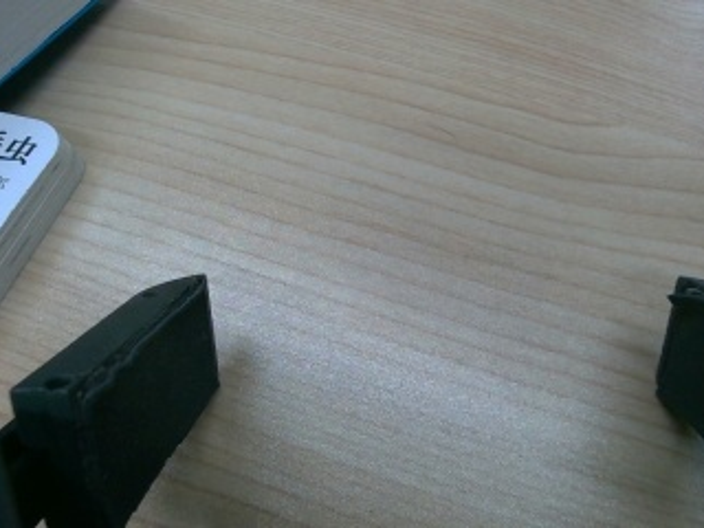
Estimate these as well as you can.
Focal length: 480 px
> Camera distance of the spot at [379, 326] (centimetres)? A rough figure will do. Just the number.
10
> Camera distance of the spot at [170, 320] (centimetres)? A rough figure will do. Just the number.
7
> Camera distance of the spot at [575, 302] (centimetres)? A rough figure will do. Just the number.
10
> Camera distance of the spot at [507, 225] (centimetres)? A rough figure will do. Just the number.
11
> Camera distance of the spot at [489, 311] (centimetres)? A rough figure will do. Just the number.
10
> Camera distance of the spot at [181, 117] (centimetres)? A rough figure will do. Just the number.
13
